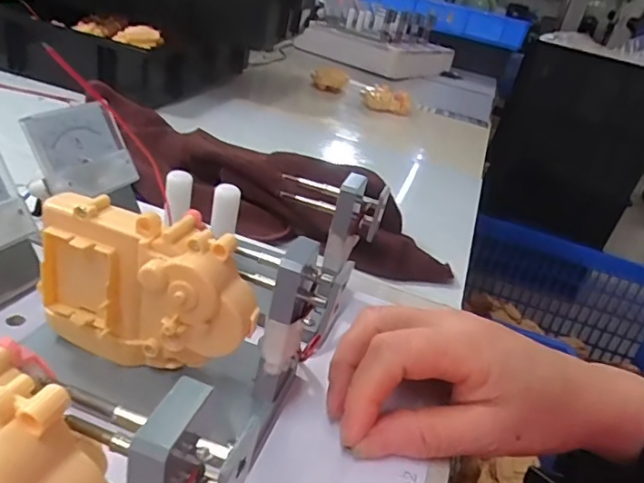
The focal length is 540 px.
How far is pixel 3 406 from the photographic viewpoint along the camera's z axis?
0.13 m

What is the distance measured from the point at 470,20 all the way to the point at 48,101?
1695mm

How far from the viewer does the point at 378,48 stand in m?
1.42

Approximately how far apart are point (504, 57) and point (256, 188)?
1.97 m

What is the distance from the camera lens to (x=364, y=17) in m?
1.54

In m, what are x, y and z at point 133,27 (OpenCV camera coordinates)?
(-0.297, -0.338, 0.854)

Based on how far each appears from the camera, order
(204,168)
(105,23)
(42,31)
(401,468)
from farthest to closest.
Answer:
(105,23)
(42,31)
(204,168)
(401,468)

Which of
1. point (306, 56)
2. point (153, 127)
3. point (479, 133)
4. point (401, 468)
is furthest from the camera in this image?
point (306, 56)

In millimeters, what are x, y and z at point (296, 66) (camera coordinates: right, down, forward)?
(-66, -456, 1409)

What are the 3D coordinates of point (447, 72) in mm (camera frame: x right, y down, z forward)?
(396, -535, 1707)

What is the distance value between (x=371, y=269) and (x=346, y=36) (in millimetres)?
1085

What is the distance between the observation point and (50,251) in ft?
0.77

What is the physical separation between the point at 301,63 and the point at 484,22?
948mm

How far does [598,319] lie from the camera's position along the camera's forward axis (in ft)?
5.49

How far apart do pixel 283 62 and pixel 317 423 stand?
49.17 inches

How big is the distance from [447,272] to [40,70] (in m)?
0.68

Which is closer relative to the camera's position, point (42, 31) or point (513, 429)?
point (513, 429)

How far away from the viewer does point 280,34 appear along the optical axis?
0.97 meters

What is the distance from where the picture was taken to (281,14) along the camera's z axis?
36.24 inches

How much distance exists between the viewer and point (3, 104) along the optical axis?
73.1cm

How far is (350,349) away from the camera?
256mm

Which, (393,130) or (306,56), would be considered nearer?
(393,130)

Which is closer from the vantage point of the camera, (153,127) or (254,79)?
(153,127)
